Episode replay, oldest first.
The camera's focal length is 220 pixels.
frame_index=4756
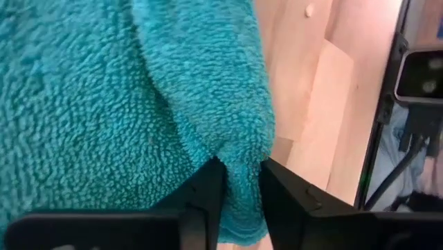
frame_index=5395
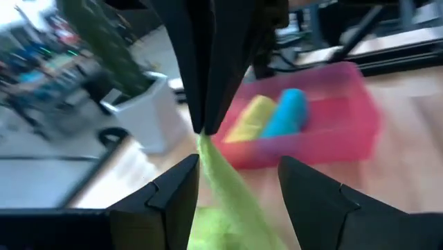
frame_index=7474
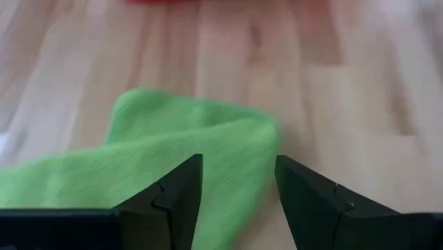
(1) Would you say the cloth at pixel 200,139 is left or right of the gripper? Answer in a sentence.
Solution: Measured against the claw, the cloth at pixel 200,139 lies left.
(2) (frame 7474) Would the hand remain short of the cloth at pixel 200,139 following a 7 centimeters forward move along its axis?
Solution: Nope
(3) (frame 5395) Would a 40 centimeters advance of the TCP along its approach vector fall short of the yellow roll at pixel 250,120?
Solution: Nope
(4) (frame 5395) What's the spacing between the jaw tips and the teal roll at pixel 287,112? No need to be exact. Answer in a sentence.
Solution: Measured from the fingertips, the teal roll at pixel 287,112 is 30 centimeters away.
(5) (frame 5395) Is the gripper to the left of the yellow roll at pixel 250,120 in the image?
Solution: Yep
